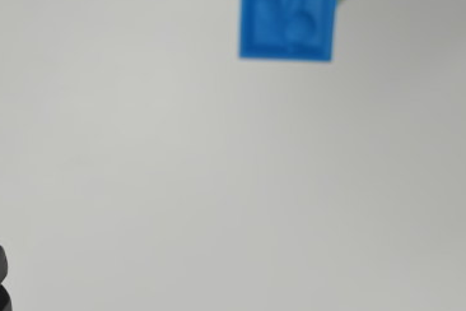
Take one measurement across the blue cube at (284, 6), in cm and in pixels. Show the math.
Physical size ≈ 5.1 cm
Edges: (242, 5), (335, 8)
Apparent size = √((335 - 242)² + (8 - 5)²) = 93 px
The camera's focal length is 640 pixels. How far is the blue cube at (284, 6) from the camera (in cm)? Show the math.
Distance from the camera = focal length × physical size / apparent size = 640 × 5.1 / 93 = 35.1 cm
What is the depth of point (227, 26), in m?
0.47
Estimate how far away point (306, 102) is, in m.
0.48
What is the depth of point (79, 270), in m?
0.53
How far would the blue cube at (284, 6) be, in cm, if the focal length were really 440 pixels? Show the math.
Distance from the camera = focal length × physical size / apparent size = 440 × 5.1 / 93 = 24.1 cm
